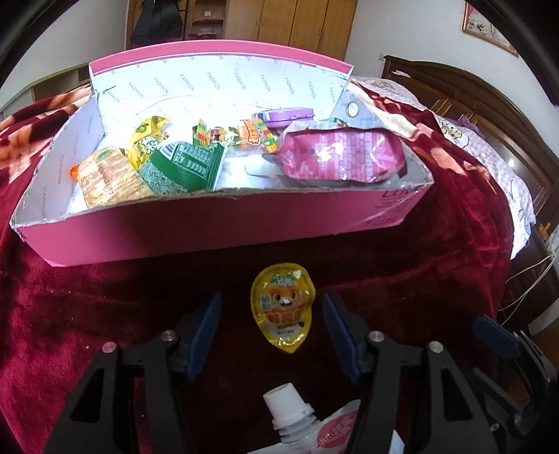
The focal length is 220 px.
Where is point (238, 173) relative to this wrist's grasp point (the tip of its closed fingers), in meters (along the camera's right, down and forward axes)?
(-0.023, -0.083, 0.022)

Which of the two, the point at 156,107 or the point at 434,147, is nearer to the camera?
the point at 156,107

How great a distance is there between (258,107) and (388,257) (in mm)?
201

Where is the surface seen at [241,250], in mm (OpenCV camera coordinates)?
(-16, 7, 121)

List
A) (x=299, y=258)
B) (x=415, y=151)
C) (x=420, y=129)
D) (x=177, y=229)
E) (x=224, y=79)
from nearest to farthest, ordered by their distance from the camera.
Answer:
(x=177, y=229) → (x=299, y=258) → (x=224, y=79) → (x=415, y=151) → (x=420, y=129)

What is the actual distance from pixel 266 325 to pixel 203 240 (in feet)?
0.184

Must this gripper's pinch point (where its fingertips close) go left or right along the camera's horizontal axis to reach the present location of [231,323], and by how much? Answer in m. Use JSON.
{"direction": "left", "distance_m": 0.021}

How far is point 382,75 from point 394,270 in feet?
7.929

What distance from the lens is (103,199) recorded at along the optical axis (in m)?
0.097

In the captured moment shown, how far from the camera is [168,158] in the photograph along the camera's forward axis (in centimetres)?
10.2

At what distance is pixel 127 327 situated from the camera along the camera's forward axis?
0.093 meters

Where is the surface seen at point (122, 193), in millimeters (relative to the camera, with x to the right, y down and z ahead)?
(-86, -26, 101)

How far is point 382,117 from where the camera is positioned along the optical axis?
1.440ft

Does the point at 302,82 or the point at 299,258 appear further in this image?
the point at 302,82

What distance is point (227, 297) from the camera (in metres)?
0.117

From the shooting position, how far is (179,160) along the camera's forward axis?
0.102 m

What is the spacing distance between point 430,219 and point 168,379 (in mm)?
238

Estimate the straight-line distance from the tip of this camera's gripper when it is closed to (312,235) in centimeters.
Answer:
4.6

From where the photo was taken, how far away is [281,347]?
10.6cm

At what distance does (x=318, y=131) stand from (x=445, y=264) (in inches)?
6.52

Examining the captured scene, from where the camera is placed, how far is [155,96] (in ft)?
0.516

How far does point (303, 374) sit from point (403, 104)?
0.899 metres

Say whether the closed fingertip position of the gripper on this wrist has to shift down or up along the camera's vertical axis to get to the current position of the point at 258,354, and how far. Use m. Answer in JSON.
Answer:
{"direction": "down", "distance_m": 0.029}

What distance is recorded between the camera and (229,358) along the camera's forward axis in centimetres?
10.1

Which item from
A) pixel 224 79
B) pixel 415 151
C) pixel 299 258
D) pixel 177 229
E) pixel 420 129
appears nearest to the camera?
pixel 177 229

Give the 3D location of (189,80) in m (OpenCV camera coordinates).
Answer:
(-0.078, -0.154, 0.155)

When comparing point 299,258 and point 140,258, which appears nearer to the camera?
point 140,258
